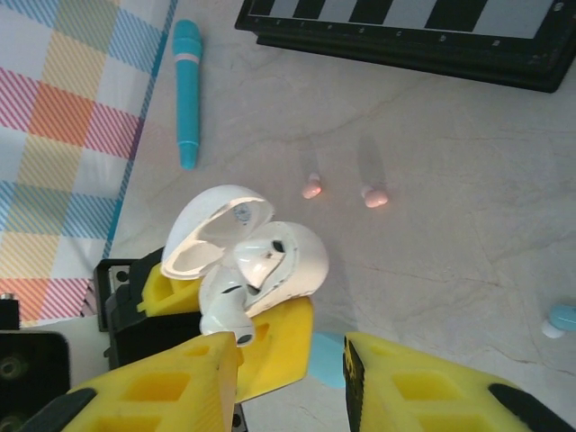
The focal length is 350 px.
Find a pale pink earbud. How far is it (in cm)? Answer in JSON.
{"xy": [312, 188], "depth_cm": 37.2}
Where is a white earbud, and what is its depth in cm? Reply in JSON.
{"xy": [225, 315], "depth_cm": 11.4}
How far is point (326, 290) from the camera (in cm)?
35.7
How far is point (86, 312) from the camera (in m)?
0.720
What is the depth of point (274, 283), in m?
0.106
